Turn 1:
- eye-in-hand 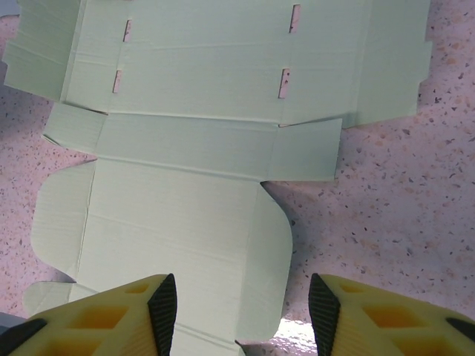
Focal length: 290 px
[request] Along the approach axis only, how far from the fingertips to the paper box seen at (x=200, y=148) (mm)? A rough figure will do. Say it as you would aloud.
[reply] One hundred twenty-eight millimetres
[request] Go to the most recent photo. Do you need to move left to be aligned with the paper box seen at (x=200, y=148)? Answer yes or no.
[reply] Yes
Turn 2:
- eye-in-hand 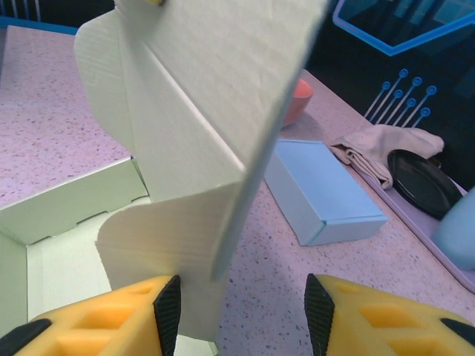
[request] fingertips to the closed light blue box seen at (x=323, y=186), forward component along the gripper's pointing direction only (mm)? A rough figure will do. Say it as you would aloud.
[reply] Two hundred forty-seven millimetres
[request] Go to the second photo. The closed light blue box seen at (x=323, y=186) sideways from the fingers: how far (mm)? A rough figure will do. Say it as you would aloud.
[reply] Right by one hundred millimetres
